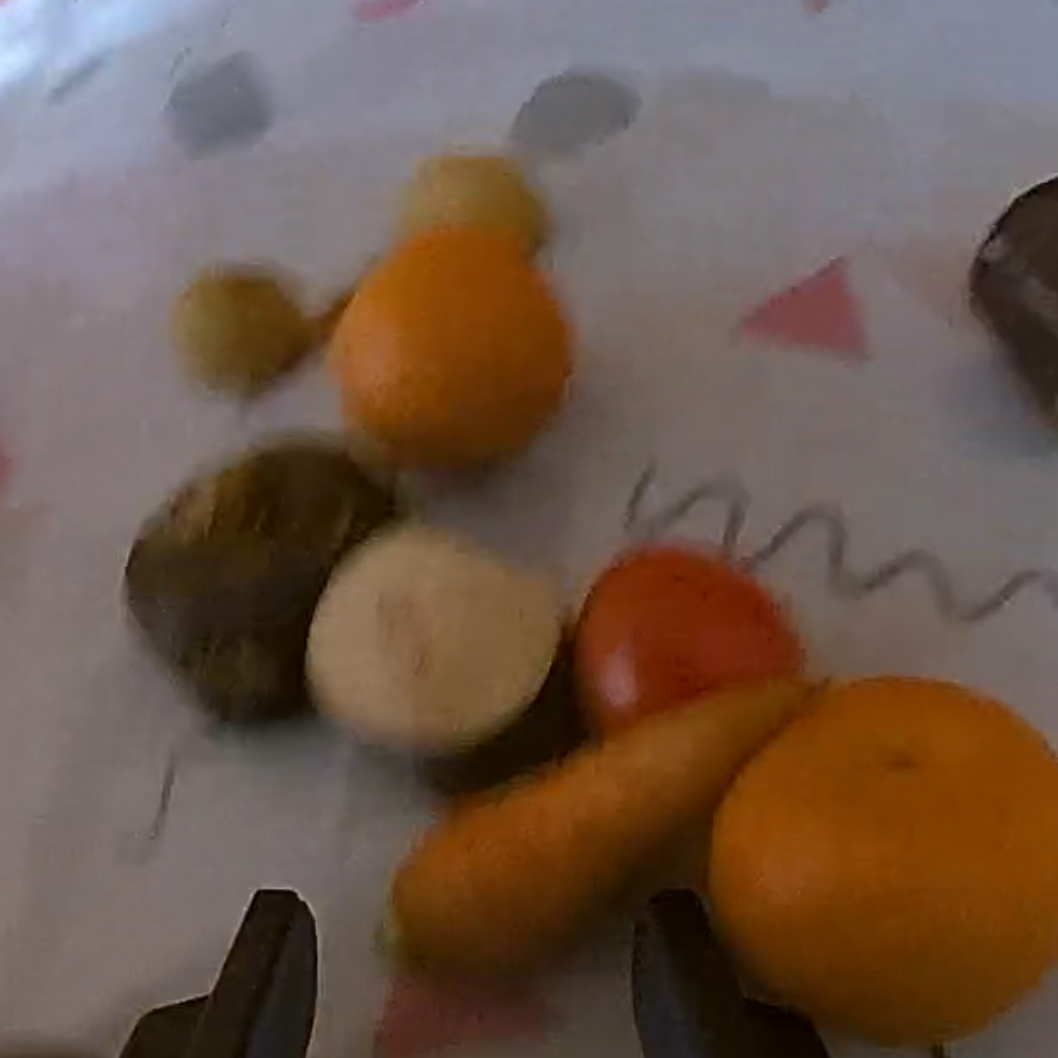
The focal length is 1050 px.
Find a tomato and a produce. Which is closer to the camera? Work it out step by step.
Tomato: pixel (669, 628), depth ≈ 12.2 cm
Produce: pixel (898, 852), depth ≈ 9.1 cm
Compare the depths: 9.1 < 12.2
Closer to the camera: produce
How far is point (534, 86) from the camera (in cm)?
22.3
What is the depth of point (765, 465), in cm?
15.6
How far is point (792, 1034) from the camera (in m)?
0.09
